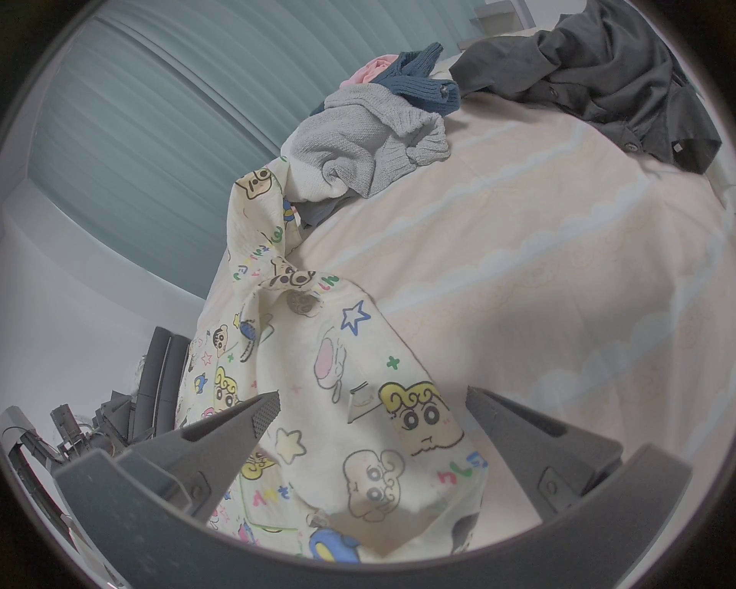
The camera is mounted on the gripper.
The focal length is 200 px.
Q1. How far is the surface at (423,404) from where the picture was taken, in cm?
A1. 9.4

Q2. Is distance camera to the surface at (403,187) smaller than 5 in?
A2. no

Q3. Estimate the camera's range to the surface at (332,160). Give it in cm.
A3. 20.7

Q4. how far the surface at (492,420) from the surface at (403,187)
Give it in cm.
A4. 20.9

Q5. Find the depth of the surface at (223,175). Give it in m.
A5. 0.990

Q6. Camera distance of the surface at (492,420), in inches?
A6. 2.5

